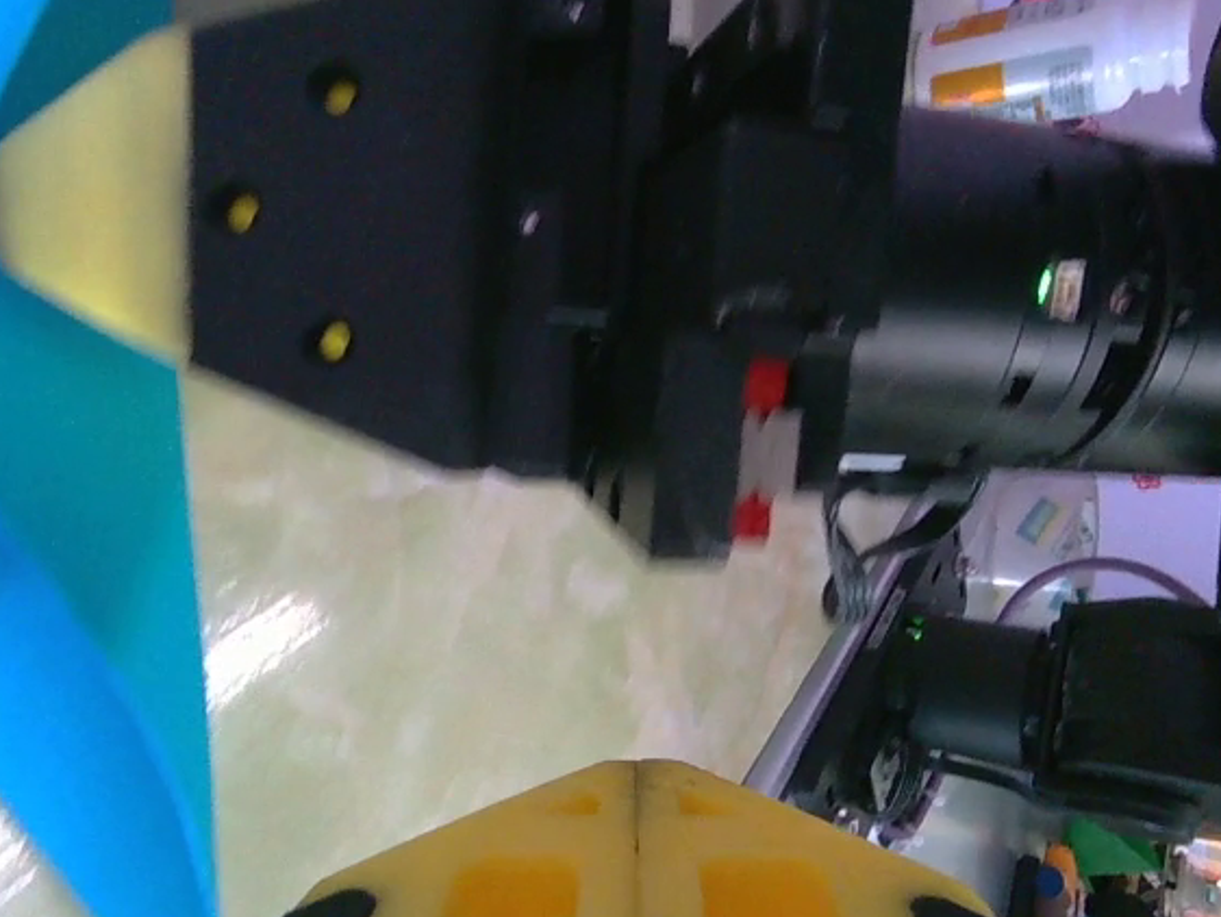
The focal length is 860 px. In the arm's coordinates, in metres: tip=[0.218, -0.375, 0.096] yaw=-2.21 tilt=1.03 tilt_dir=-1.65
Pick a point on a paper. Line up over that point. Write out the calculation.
Paper: pixel (87, 681)
Spot straight below the gripper: (236, 644)
Offset right in the image ≈ -0.022 m
Offset up in the image ≈ -0.002 m
Image right, in the arm's axes = (cos(yaw), sin(yaw)) = (cos(-2.21), sin(-2.21)) = (-0.597, -0.803)
Image up, in the arm's axes = (-sin(yaw), cos(yaw)) = (0.803, -0.597)
Move = offset right × image right + offset up × image up = -0.022 × (-0.597, -0.803) + (-0.002) × (0.803, -0.597) = (0.012, 0.019) m
Goal = tip + move = (0.218, -0.375) + (0.012, 0.019) = (0.230, -0.356) m
Distance to move = √(0.012² + 0.019²) = 0.022 m
Lined up before the move (within 0.02 m)? 0.022 ≥ 0.02, so no
